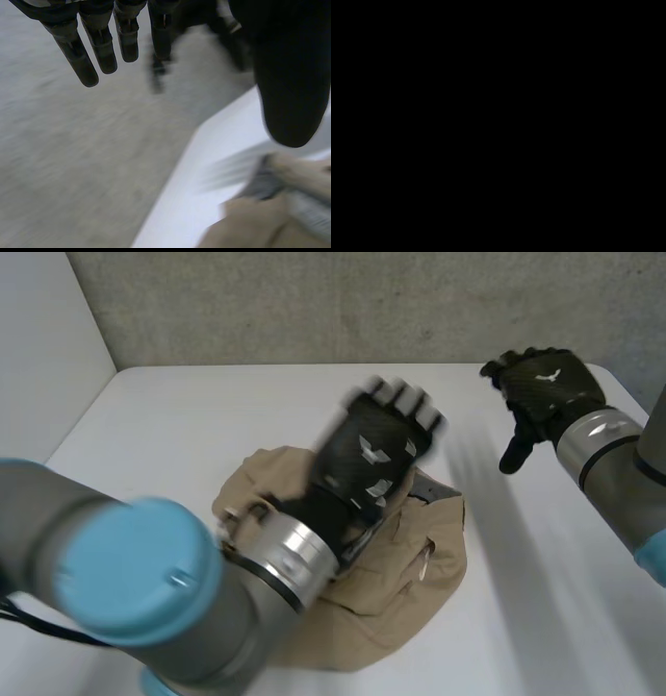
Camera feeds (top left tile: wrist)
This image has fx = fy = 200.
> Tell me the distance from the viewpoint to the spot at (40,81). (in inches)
About 27.9in.
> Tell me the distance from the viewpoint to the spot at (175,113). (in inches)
About 36.9in.
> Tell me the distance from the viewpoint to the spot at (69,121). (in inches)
About 27.3in.
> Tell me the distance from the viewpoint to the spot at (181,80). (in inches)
About 41.5in.
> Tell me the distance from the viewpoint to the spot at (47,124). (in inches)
About 25.9in.
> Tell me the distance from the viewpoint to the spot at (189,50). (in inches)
About 46.8in.
